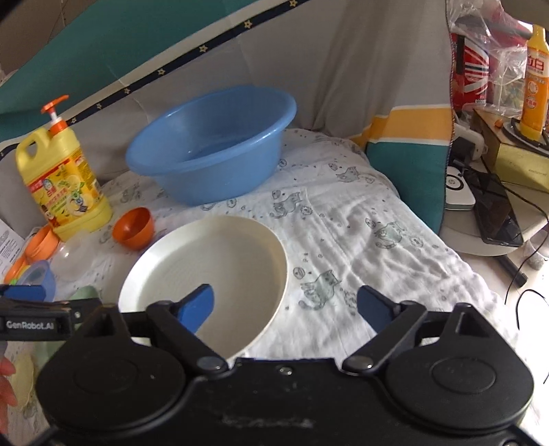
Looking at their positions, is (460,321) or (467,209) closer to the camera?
(460,321)

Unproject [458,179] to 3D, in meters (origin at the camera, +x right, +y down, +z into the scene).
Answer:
(0.282, -0.075, 0.339)

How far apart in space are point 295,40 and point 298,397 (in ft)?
1.610

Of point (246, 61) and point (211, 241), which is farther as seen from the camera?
point (246, 61)

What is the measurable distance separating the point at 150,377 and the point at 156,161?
0.408 meters

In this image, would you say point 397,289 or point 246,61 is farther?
point 246,61

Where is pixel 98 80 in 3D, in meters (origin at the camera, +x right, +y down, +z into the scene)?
(-0.374, -0.294, 0.345)

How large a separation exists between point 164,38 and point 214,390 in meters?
0.497

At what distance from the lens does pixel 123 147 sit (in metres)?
0.444

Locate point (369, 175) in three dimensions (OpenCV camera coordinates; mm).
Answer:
(124, -74, 352)

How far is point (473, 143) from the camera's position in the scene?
1.203 feet

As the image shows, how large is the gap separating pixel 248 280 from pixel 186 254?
95 millimetres

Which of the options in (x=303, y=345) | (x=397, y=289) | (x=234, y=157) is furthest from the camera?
(x=234, y=157)

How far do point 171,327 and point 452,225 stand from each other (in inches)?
14.27

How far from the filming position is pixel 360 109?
0.438 metres

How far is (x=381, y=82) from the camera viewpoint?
1.268 ft

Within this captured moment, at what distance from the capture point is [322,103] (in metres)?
0.455

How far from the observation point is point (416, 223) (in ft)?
0.864

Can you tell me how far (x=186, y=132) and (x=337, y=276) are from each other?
1.275 ft

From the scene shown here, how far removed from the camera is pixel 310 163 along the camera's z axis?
0.380 meters

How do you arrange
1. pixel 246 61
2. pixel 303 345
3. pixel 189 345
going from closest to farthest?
pixel 189 345, pixel 303 345, pixel 246 61

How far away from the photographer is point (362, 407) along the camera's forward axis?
42mm

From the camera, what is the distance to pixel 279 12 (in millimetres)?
332
